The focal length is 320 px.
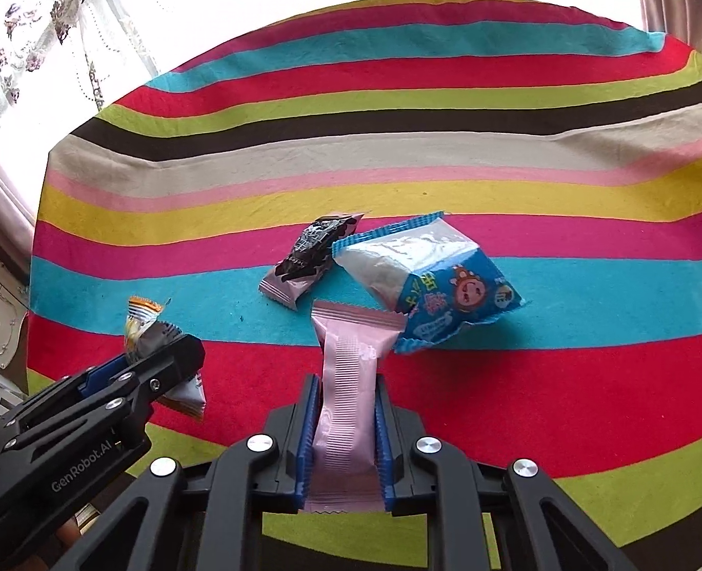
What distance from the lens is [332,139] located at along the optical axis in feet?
1.011

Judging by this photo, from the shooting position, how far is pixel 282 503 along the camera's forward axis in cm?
6.0

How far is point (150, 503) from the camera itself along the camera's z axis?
4.5 cm

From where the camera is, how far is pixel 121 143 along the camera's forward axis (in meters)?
0.325

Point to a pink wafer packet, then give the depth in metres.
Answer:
(346, 407), 0.100 metres

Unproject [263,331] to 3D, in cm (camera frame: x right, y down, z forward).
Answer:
(-5.6, 2.9, 19.6)

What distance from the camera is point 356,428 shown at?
0.311 ft

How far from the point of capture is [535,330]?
15.2 cm

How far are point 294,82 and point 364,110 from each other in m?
0.123

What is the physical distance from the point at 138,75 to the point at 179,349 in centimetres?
77.9

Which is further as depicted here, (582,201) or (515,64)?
(515,64)

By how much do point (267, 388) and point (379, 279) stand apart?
9.0 cm

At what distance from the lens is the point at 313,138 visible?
12.35 inches

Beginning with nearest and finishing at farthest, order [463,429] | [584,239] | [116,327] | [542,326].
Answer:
[463,429] → [542,326] → [584,239] → [116,327]

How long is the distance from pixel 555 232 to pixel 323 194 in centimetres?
19.0

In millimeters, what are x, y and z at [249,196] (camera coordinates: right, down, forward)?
(-99, -88, 290)

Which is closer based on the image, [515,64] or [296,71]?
[515,64]

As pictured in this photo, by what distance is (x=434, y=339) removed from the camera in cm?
14.0
